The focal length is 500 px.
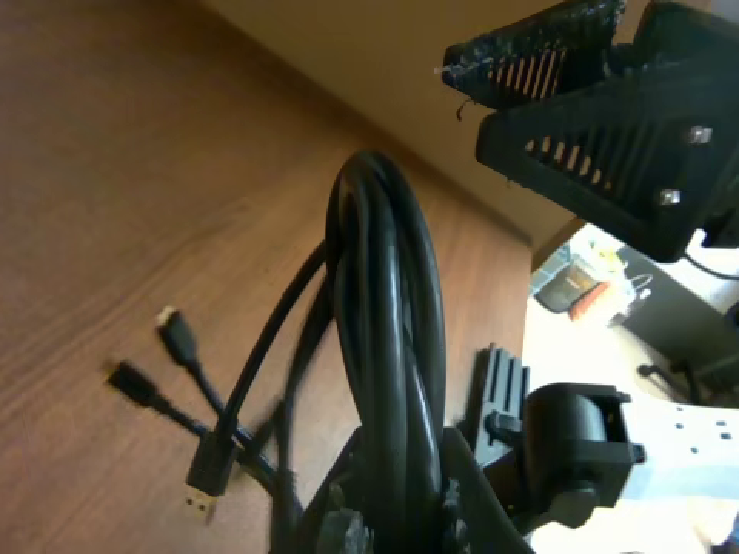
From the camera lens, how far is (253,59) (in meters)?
0.80

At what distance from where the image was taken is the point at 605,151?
150 millimetres

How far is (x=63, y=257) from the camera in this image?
1.399 feet

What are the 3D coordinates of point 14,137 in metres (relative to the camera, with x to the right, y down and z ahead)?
(-0.320, -0.127, 0.483)

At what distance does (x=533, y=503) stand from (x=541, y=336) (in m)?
1.96

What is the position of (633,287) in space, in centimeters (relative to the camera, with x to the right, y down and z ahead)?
(129.9, 4.9, 233.8)

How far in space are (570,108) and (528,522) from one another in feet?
1.11

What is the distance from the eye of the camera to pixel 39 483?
1.050 ft

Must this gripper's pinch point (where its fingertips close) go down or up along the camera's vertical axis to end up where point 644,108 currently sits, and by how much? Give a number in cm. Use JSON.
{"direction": "up", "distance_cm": 8.4}

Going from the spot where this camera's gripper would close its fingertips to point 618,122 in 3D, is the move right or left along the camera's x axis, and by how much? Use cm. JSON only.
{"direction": "right", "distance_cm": 6.7}

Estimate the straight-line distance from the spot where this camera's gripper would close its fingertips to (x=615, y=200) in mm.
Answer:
112

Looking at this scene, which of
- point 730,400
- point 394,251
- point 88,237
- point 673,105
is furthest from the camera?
point 730,400

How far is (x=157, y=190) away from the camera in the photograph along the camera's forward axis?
52.4 cm

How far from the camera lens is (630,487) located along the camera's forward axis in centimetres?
33.1

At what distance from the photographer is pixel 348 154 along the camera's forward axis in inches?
29.67

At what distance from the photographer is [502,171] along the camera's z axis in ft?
0.52

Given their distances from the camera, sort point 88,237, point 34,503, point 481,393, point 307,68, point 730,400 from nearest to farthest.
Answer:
point 34,503 < point 88,237 < point 481,393 < point 307,68 < point 730,400

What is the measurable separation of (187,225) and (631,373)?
244.6 cm

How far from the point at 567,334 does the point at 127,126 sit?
218.2 centimetres

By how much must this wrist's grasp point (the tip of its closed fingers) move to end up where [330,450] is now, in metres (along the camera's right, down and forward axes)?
(-0.040, 0.111, 0.329)

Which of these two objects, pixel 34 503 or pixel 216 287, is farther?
pixel 216 287

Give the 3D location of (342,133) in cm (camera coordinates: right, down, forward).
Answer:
(-4.0, -22.5, 78.9)

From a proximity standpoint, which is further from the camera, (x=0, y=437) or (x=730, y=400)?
(x=730, y=400)

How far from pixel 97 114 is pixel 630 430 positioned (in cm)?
58.8

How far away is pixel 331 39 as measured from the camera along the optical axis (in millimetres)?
821

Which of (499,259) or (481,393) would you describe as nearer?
(481,393)

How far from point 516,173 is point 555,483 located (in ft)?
0.89
